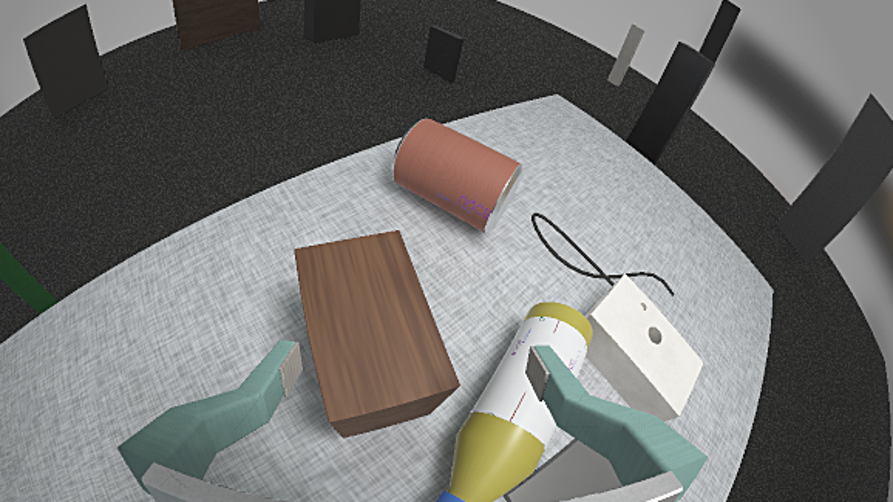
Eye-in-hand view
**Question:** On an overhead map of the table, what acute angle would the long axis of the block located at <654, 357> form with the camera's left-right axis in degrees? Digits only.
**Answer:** 50

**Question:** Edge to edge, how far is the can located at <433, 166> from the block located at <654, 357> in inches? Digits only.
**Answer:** 4.5

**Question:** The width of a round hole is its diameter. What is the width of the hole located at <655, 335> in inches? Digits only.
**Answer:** 0.7

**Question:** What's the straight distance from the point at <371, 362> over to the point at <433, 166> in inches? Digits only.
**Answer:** 7.5

